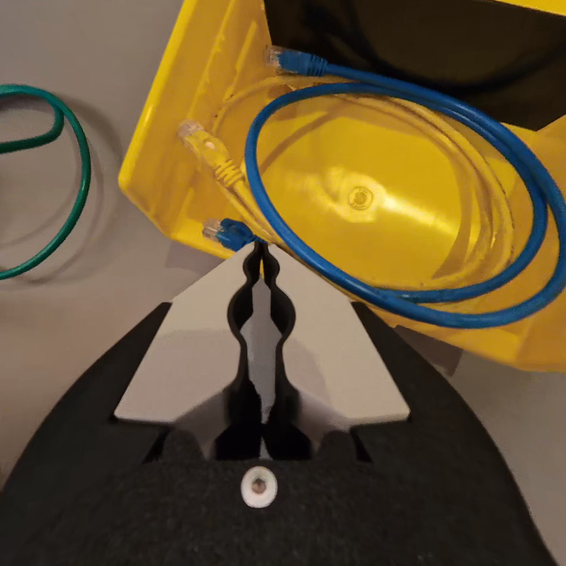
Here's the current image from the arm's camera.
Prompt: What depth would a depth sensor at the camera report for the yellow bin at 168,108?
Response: It's 0.137 metres away.

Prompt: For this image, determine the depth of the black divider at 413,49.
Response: 0.176 metres.

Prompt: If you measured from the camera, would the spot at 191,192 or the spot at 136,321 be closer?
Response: The spot at 191,192 is in front.

